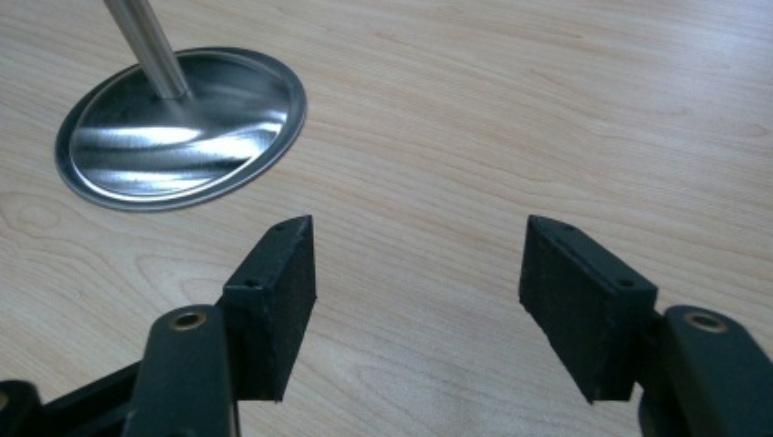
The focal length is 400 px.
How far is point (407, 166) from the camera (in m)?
0.22
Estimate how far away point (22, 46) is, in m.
0.29
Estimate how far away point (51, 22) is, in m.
0.31
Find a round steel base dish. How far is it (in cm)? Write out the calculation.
Pixel: (157, 153)
Edges: (59, 168), (303, 90)
Size in pixels = sqrt((303 - 59)^2 + (168 - 90)^2) = 256 px
Actual size: about 14.3 cm
Depth = focal length * actual size / size in pixels = 400 * 14.3 / 256 = 22.3 cm
